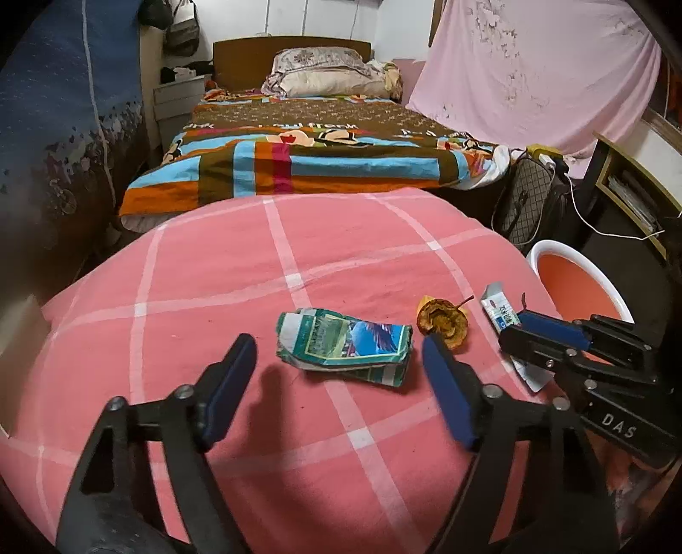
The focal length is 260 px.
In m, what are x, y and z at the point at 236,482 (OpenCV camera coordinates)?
(-0.043, 0.089, 0.078)

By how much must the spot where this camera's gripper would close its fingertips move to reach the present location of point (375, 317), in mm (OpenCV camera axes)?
(22, -9, 14)

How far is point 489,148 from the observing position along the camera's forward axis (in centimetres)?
83.0

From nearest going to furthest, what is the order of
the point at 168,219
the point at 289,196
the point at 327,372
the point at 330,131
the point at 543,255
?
1. the point at 327,372
2. the point at 289,196
3. the point at 543,255
4. the point at 168,219
5. the point at 330,131

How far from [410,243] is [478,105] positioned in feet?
4.736

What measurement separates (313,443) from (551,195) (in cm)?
91.6

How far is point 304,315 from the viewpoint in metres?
0.122

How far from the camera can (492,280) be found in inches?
6.69

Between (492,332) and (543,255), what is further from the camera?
(543,255)

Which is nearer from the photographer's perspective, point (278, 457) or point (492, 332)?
point (278, 457)

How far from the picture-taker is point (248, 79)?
5.519 ft

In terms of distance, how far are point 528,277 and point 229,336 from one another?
0.231 meters

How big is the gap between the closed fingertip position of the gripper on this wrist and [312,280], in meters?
0.046

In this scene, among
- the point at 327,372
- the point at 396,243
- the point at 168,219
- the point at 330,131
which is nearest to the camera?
the point at 327,372

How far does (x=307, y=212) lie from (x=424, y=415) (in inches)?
6.68

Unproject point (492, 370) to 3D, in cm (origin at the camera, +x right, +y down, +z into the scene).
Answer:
(8.8, 5.6, 12.2)

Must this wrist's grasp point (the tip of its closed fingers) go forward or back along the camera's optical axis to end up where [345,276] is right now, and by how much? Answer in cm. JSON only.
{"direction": "forward", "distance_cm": 3.4}

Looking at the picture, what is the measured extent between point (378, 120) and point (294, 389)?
1.256 metres

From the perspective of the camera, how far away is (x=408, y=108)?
1454mm

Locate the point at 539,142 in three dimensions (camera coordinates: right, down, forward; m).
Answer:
(0.925, -0.587, 0.814)

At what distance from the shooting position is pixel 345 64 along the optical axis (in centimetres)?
148.8

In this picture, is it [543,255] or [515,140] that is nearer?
[543,255]

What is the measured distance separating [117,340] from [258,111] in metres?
1.317

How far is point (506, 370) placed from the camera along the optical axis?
12.3 centimetres

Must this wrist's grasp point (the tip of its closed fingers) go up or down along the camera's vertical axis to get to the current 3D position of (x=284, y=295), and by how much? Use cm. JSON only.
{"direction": "up", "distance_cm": 2.1}

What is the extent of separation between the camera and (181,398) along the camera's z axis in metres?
0.064

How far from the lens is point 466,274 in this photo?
0.562 feet
